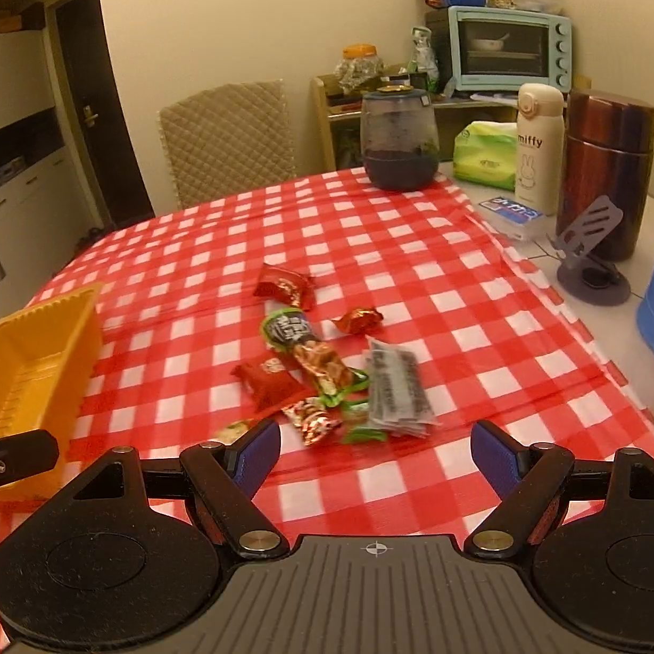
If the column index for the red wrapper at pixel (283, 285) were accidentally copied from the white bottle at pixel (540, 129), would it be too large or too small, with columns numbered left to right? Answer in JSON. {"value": "too large"}
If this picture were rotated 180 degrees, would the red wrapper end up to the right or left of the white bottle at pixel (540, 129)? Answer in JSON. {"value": "right"}
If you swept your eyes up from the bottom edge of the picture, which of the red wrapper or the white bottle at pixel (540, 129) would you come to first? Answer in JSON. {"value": "the red wrapper"}
